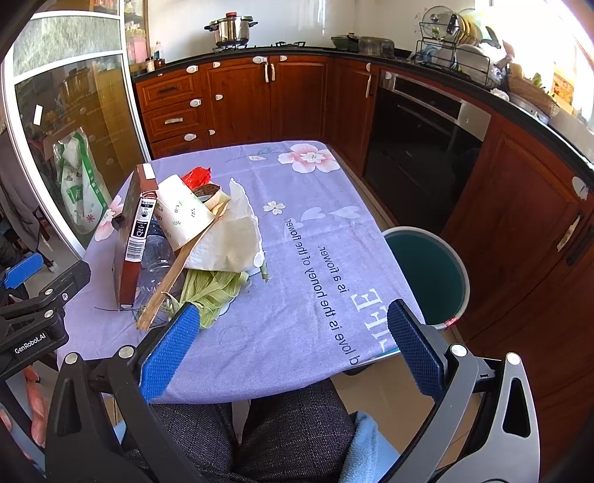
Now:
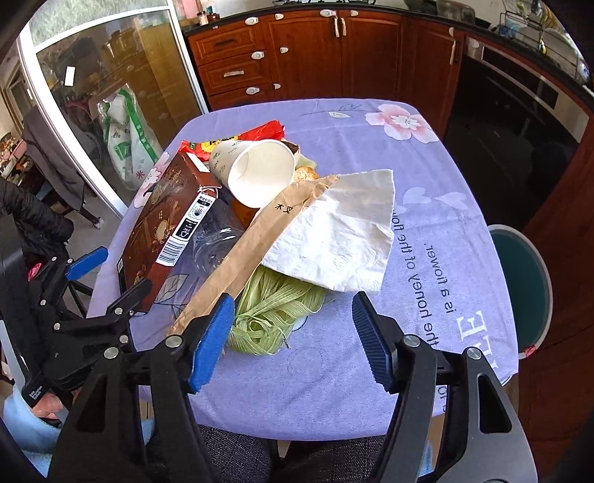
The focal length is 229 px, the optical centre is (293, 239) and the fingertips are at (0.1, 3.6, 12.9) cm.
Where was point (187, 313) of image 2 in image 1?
[144, 313]
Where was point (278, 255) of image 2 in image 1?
[201, 259]
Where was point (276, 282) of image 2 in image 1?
[206, 280]
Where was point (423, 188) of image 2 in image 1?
[320, 207]
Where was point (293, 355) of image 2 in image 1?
[222, 333]
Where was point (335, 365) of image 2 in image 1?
[254, 337]
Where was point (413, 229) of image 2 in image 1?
[308, 238]
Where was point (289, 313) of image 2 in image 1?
[216, 298]
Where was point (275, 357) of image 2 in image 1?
[210, 335]
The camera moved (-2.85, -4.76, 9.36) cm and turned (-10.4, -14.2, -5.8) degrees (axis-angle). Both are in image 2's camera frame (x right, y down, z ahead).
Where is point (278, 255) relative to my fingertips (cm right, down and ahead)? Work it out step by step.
Match in image 1: (201, 259)
Lens distortion: small
With the camera's turn undone = (201, 259) rotated by (10.4, 14.2, 5.8) degrees = (263, 211)
Parallax in y = 211 − 255 = -44 px
Pixels from centre = 211 − 239 = -28 px
Depth = (focal length × move down − pixels from centre × move ahead) / parallax = (229 × (-4.76) − (-28) × 9.36) / (-44) = (-1090.04 − (-262.08)) / (-44) = -827.96 / (-44) = 18.8 cm
Right of the camera = (x − centre x) × depth / focal length = (278 − 293) × 18.8 / 229 = -1.2 cm
Down from the camera = (y − centre y) × depth / focal length = (255 − 239) × 18.8 / 229 = 1.3 cm
Offset = (right, down, depth) − fingertips = (-1.2, 1.3, 18.8) − (0.1, 3.6, 12.9) = (-1.3, -2.3, 5.9) cm
Between the fingers? no
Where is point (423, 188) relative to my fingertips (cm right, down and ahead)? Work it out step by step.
Match in image 1: (320, 207)
Lens distortion: too large to triangulate
Depth ≈ 28.3 cm
Right of the camera ≈ 18.6 cm
Down from the camera ≈ -7.2 cm
Offset = (right, down, depth) − fingertips = (18.6, -7.2, 28.3) − (0.1, 3.6, 12.9) = (18.5, -10.8, 15.4) cm
Between the fingers? no
